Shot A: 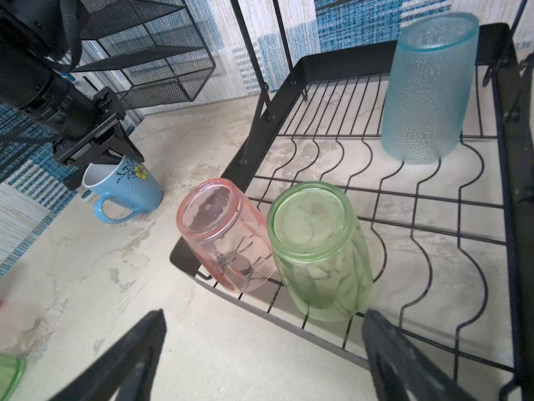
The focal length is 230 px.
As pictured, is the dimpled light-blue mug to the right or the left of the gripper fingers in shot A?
Left.
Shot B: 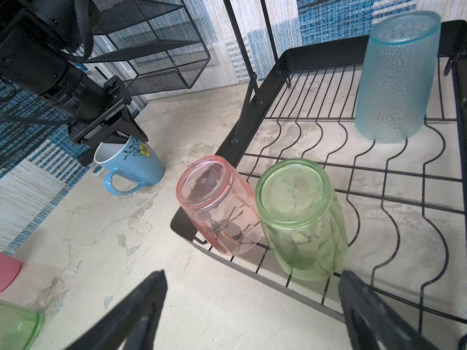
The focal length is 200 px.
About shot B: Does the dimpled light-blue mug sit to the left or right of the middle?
Left.
